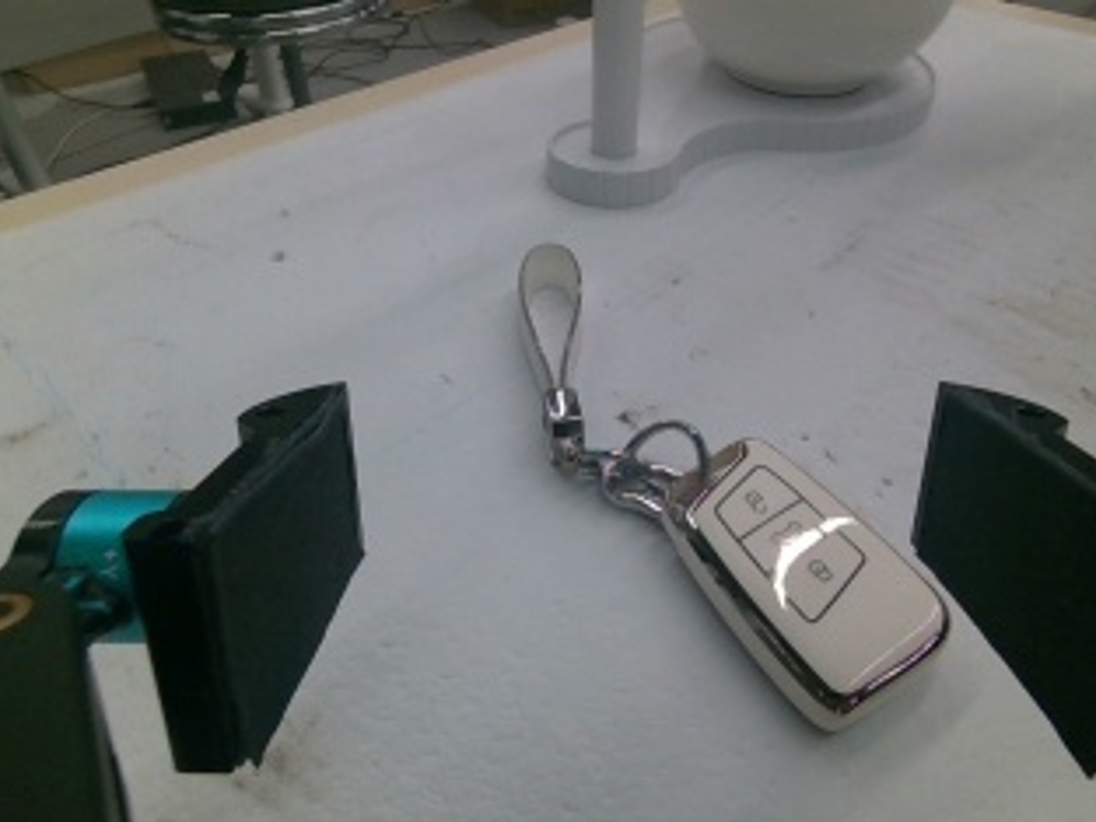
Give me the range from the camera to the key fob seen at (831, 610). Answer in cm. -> 15.7
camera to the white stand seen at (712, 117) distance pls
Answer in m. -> 0.350
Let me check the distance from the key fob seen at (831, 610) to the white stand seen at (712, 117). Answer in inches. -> 10.4
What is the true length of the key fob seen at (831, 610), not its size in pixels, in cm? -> 6.0
